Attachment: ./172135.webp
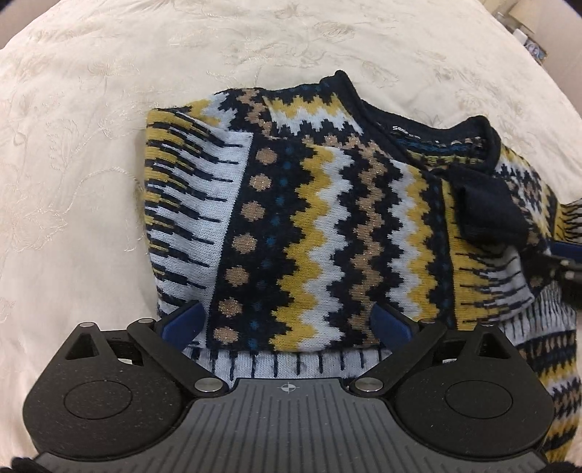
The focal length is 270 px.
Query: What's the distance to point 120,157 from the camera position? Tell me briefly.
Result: 0.143 m or so.
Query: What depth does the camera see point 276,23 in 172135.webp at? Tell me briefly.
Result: 0.227 m.
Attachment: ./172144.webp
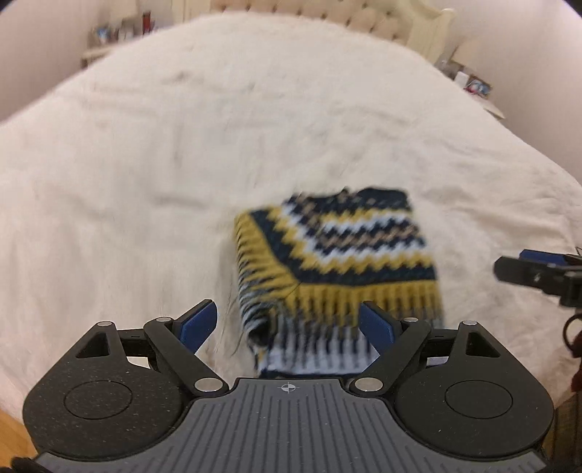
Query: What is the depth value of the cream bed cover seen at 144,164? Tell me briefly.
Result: Its depth is about 0.358 m.
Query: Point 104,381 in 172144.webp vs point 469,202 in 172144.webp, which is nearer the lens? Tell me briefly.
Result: The nearer one is point 104,381 in 172144.webp.
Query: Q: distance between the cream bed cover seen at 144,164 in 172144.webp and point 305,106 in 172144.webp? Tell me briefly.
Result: They're about 0.352 m apart.
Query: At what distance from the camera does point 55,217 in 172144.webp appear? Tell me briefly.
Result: About 0.279 m from the camera.
